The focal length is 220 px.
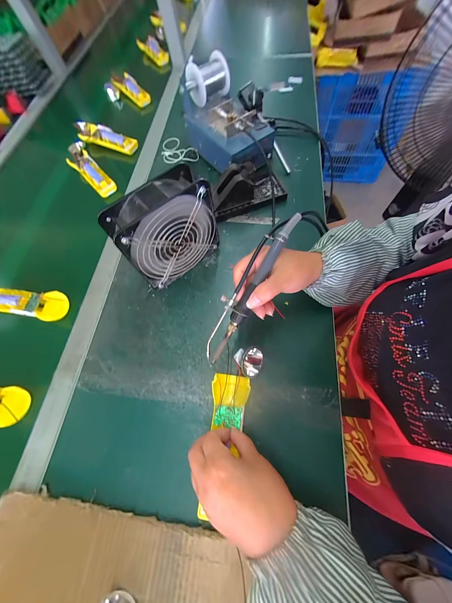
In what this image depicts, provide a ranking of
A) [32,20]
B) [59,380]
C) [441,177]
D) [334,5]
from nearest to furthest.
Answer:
[59,380]
[441,177]
[32,20]
[334,5]

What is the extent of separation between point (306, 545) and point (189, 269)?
0.359 metres

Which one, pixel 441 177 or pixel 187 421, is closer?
pixel 187 421

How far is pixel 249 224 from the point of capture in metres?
0.434

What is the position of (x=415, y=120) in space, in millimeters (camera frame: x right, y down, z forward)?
(344, -329, 392)

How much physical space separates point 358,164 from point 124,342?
1.667 metres

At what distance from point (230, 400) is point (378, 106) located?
159.3 centimetres

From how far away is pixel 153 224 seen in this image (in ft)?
0.911

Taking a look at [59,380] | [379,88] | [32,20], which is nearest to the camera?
[59,380]

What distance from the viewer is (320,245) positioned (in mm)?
295

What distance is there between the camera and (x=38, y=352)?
2.267ft

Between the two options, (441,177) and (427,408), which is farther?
(441,177)

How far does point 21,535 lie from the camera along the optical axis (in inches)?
10.32

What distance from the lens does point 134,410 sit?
1.044 ft

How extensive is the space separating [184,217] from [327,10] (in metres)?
1.234

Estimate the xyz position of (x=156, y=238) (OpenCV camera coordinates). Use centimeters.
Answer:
(-9.5, -8.6, 29.5)

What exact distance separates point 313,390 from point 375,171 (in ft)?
5.331

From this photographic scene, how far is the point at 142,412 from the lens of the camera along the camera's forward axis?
316 millimetres

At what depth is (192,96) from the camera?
1.523ft

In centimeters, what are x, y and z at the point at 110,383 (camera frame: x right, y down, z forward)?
(-17.9, 12.6, 33.3)

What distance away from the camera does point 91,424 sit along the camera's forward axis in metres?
0.314

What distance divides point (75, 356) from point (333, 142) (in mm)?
1577

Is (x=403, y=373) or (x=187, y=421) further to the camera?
(x=187, y=421)
